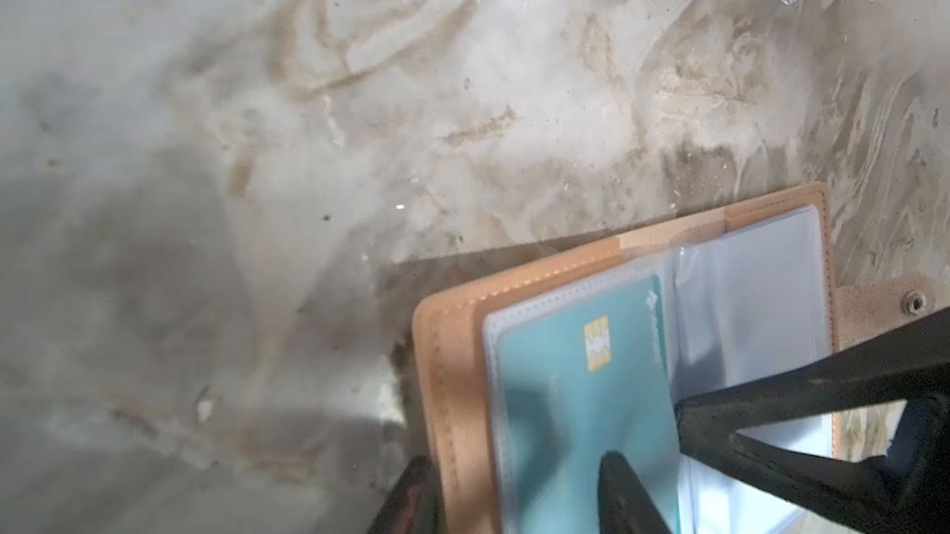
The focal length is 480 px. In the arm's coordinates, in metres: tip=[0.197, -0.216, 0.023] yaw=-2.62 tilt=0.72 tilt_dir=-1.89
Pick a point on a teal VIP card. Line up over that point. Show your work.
Teal VIP card: at (584, 398)
Where the gripper would land: (499, 479)
Error right in the picture ≈ 0.023 m
Error up in the picture ≈ 0.011 m
Picture right, in the arm's axes = (cos(yaw), sin(yaw)) = (cos(-2.62), sin(-2.62)) = (-0.867, -0.498)
Picture up, in the arm's axes = (-sin(yaw), cos(yaw)) = (0.498, -0.867)
Move = error right * picture right + error up * picture up = 0.023 * (-0.867, -0.498) + 0.011 * (0.498, -0.867) = (-0.014, -0.021) m
Target = tip + move = (0.197, -0.216) + (-0.014, -0.021) = (0.183, -0.237) m
Length of the move = sqrt((-0.014)^2 + (-0.021)^2) = 0.025 m
Lined up already (within 0.02 m)? 0.025 >= 0.02, so no
